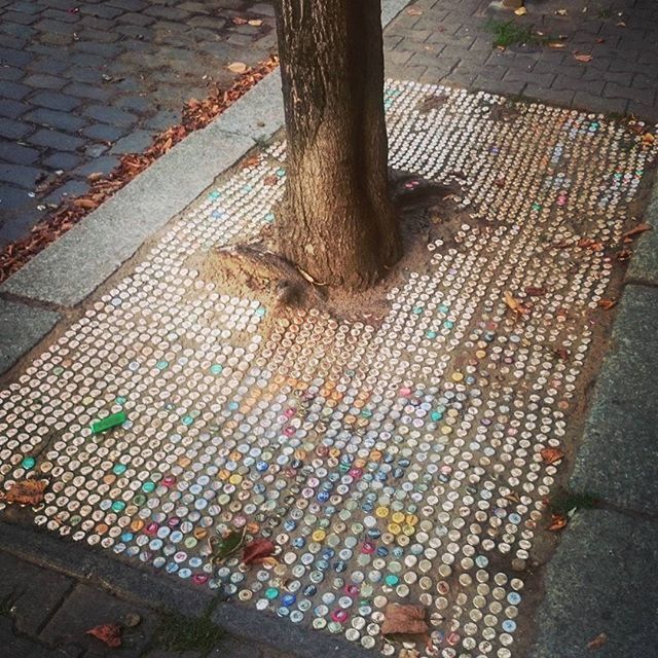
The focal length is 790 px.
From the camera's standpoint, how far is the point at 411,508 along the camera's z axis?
272cm

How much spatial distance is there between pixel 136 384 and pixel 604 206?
103 inches

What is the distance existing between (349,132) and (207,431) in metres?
1.35

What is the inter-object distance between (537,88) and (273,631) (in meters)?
4.20

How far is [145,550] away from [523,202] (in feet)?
8.93

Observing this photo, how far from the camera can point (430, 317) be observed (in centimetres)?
350

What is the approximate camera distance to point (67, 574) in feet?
8.26

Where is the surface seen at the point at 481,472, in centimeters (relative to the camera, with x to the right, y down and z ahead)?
(55, 52, 284)

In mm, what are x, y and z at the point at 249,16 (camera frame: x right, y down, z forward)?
(-661, -2587, 6516)

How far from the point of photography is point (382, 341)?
338 centimetres

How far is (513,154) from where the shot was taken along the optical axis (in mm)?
4641

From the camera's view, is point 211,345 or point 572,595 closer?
point 572,595

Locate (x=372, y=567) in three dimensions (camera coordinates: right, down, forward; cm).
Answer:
(14, 77, 255)

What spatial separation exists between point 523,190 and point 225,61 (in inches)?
106

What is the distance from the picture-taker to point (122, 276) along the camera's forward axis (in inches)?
147

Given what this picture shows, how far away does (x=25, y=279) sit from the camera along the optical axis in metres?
3.66

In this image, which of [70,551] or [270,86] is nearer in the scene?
[70,551]

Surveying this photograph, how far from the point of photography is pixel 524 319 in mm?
3496

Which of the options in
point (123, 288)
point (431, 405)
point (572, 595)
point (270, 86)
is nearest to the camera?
point (572, 595)

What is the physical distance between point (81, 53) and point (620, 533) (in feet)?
16.7

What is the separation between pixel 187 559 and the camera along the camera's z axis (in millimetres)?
2572

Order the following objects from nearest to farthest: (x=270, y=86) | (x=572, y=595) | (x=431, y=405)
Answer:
(x=572, y=595)
(x=431, y=405)
(x=270, y=86)
